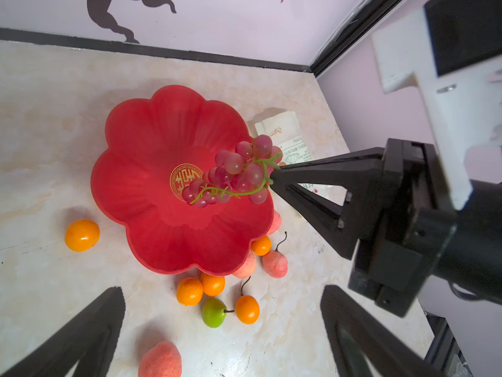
The orange ball near [212, 283] or the red flower-shaped fruit bowl: which one is nearer the camera?
The orange ball
Find the depth of the green fruit.
~26.2 cm
How broad is the green fruit?
~3.0 cm
